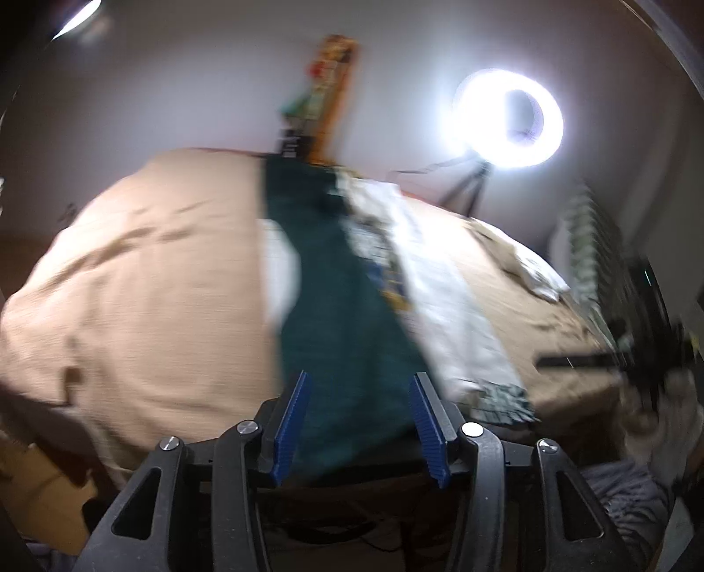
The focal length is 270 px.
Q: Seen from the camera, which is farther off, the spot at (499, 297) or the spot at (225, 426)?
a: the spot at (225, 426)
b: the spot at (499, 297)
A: b
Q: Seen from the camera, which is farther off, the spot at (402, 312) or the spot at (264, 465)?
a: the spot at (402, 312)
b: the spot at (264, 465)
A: a
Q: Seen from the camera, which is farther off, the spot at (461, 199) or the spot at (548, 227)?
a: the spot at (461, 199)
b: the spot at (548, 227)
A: b
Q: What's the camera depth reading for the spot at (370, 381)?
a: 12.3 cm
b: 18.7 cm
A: b
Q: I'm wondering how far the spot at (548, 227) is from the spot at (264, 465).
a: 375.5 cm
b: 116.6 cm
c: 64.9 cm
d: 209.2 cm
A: b
